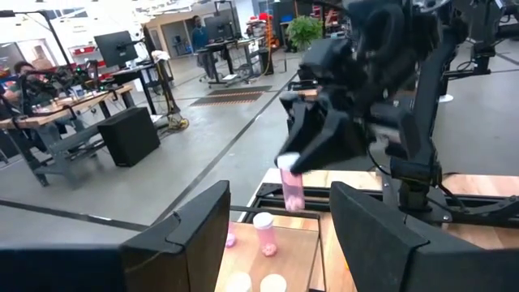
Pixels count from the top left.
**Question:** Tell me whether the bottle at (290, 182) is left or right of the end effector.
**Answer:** right

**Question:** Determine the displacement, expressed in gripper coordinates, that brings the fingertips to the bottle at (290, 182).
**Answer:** 0.7 inches right; 2.5 inches down; 5.3 inches forward

